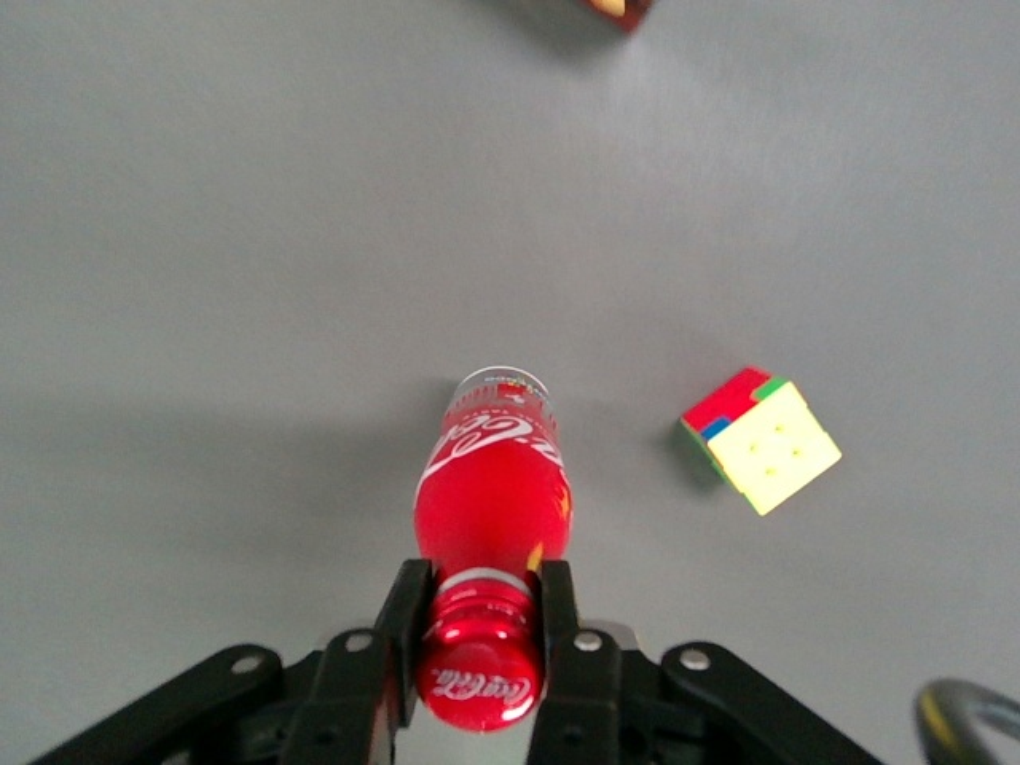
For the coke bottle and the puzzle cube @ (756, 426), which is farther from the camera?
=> the puzzle cube
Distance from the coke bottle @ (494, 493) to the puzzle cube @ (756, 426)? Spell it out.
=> nine inches
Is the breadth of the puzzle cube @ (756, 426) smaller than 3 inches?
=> yes
